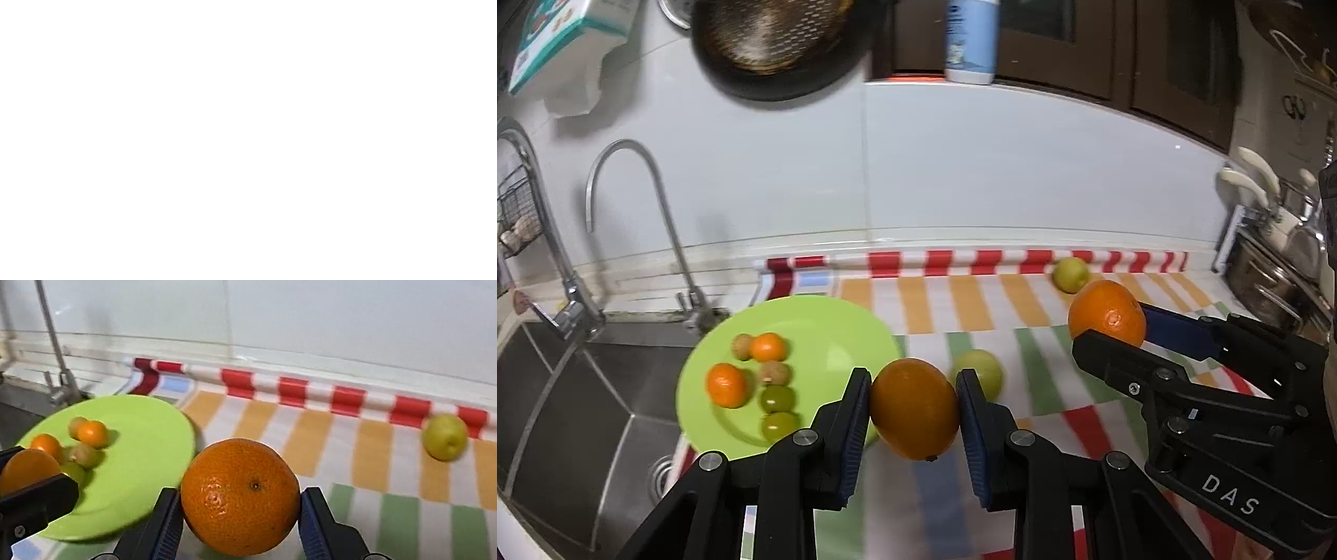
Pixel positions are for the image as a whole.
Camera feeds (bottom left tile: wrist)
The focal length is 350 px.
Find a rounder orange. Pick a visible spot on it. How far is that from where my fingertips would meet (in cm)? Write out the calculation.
Where the fingertips would meet: pixel (242, 499), depth ≈ 12.9 cm
Rounder orange: pixel (240, 497), depth ≈ 10.6 cm
Ahead = object depth - fingertip depth = 10.6 - 12.9 = -2.3 cm
Right of the fingertips ≈ -0.1 cm
Down from the fingertips ≈ -0.7 cm
Total distance = sqrt(ahead^2 + right^2 + down^2) = sqrt((-2.3)^2 + (-0.1)^2 + (-0.7)^2) = 2.4 cm
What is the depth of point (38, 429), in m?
0.380
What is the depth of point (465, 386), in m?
0.340
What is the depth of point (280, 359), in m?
0.421
